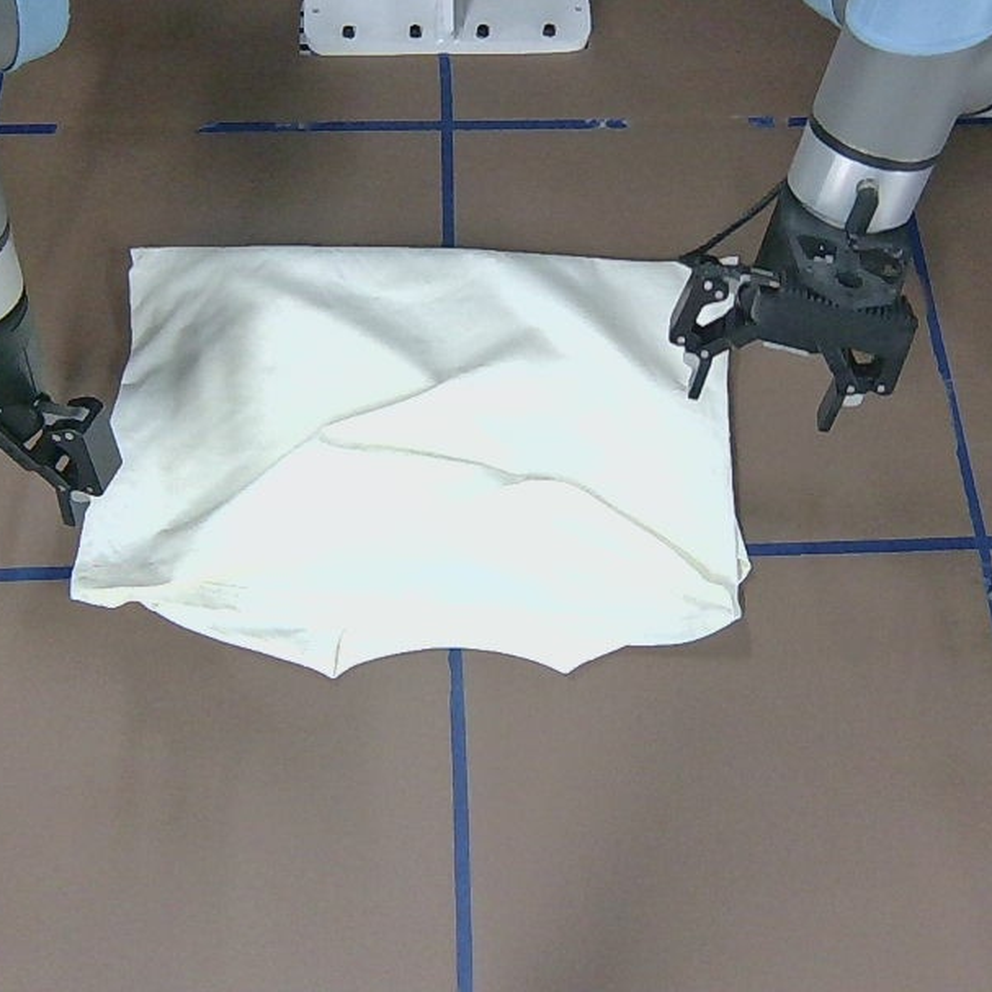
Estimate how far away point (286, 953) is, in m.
0.722
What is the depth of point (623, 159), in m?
0.993
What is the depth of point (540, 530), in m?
0.836
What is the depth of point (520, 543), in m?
0.832
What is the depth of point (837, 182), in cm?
62.3
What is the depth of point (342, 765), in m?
0.772
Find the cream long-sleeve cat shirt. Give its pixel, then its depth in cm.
(337, 460), 83.1 cm
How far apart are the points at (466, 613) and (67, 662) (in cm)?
28.0
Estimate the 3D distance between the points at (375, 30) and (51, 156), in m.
0.302
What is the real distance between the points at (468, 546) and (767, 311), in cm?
28.2
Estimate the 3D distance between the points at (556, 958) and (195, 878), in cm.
24.0
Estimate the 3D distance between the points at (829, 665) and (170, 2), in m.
0.817
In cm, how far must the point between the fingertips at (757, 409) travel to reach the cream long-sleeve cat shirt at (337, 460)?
30.6
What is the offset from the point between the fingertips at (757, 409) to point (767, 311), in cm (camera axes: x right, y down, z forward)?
-0.7, -6.2, -6.7
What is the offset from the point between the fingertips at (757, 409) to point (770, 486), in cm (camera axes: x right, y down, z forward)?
2.9, 5.9, 9.4
